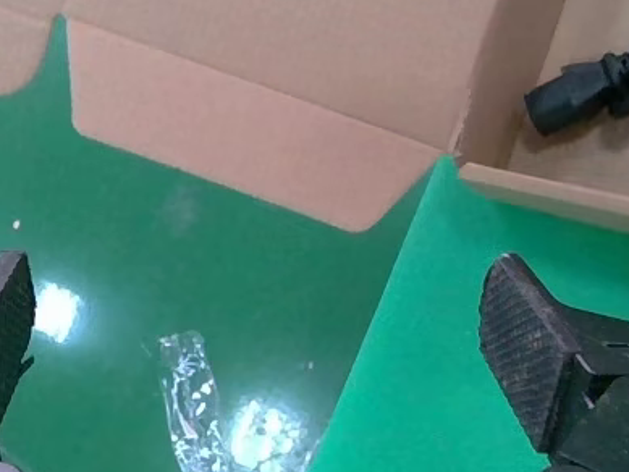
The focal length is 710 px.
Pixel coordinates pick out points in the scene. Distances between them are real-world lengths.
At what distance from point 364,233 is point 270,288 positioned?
0.067 m

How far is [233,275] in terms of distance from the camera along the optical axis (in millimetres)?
439

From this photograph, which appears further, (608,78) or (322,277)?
(322,277)

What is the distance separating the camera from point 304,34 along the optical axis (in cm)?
31.2

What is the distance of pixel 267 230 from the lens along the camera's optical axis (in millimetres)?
432

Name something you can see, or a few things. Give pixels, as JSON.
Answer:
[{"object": "clear plastic scrap", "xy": [194, 409]}]

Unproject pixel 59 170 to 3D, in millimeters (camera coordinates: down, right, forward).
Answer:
(-53, -207, 548)

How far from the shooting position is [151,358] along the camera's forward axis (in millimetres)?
460

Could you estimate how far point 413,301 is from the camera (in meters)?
0.374

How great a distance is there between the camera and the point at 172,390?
44.7 centimetres

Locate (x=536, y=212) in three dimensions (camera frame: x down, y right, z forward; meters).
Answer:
(-0.011, 0.103, 0.352)

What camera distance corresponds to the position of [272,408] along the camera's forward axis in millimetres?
408

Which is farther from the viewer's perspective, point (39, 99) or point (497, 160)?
point (39, 99)

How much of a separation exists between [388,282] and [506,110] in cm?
10.5

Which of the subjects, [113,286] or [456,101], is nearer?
[456,101]

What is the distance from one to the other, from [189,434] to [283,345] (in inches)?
3.44

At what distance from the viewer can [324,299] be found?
0.404 m

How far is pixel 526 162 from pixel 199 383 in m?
0.231
